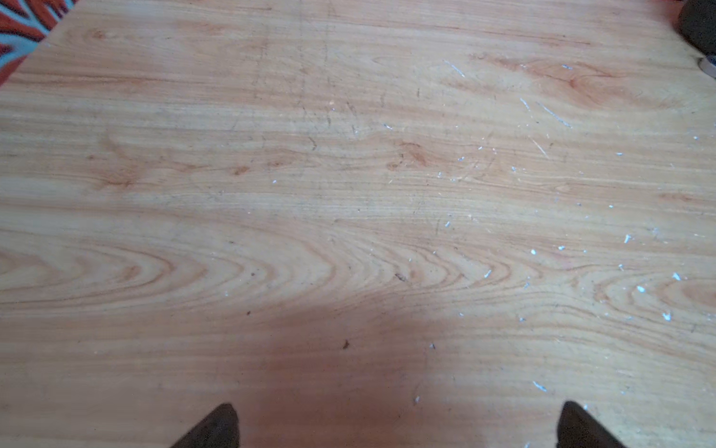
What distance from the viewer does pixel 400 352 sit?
15.7 cm

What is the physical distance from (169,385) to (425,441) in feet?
0.387

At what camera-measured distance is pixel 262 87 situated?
26.1cm

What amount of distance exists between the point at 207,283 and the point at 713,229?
31.3cm

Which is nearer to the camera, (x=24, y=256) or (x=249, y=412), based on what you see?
(x=249, y=412)

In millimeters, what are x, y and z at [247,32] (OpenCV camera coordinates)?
(-92, -155, 299)

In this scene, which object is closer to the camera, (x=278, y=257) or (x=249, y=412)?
(x=249, y=412)

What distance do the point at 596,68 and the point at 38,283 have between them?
41.7 cm

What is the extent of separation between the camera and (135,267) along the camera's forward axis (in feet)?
0.613

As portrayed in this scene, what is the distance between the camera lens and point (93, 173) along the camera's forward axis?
0.221 meters

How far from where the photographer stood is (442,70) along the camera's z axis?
10.64 inches

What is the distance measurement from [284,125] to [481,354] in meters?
0.190

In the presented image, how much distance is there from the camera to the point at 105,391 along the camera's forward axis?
0.156m

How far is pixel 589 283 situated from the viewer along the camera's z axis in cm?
16.9

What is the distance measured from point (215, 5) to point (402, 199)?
260 millimetres

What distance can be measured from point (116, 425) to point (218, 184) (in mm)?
124

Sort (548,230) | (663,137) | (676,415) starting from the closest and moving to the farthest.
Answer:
(676,415) → (548,230) → (663,137)

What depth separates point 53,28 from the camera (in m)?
0.305

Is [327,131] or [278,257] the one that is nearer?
[278,257]

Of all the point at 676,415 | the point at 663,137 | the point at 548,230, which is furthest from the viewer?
the point at 663,137

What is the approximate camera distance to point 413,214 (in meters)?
0.197

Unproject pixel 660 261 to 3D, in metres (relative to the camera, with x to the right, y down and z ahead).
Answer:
(0.185, 0.021, 0.173)

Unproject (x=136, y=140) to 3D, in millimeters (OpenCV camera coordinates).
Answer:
(-143, -51, 235)
